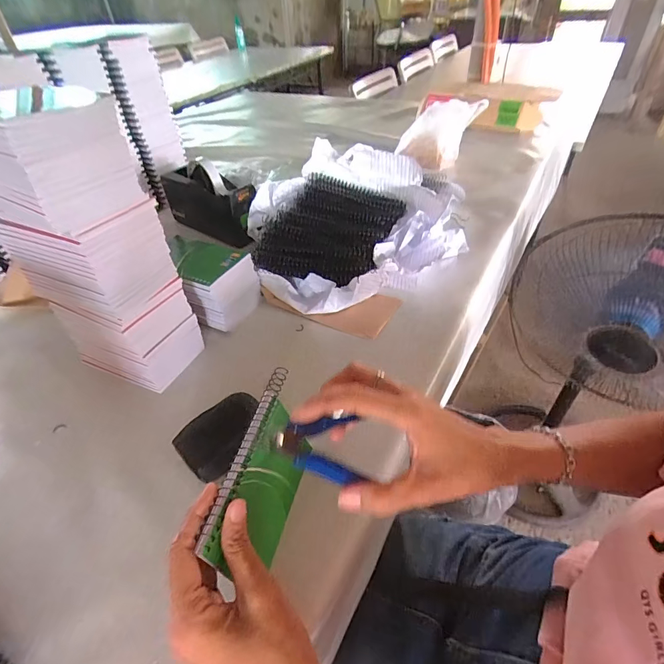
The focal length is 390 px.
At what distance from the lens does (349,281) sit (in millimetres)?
489

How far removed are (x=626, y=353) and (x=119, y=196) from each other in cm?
70.9

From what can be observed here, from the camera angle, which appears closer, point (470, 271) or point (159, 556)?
point (159, 556)

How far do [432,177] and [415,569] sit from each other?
0.660 metres

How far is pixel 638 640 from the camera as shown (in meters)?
0.217

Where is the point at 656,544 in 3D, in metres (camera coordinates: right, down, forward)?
(0.194, 0.127, 0.232)

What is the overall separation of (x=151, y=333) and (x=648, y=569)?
17.32 inches

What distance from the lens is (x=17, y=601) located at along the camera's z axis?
0.971 ft

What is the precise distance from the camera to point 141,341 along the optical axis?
0.400 meters

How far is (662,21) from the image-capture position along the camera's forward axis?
1.871 metres

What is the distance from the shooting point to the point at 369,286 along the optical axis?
0.504m

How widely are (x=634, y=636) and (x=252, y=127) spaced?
1.300m

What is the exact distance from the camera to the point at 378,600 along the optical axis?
43.3 centimetres

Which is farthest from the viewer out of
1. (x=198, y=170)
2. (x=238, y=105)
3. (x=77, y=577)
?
(x=238, y=105)

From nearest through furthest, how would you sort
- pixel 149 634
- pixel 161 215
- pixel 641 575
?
pixel 641 575 < pixel 149 634 < pixel 161 215

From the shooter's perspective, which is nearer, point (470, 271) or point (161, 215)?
point (470, 271)

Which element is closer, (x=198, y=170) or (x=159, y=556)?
(x=159, y=556)

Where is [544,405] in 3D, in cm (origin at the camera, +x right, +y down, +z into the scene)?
(67.3, 23.2, 123.3)

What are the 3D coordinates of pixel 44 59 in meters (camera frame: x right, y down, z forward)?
(-0.411, -0.389, 0.556)

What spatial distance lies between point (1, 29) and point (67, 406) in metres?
2.250

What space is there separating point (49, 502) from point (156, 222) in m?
0.275

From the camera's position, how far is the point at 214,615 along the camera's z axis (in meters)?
0.224

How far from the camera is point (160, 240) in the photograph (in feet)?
1.263
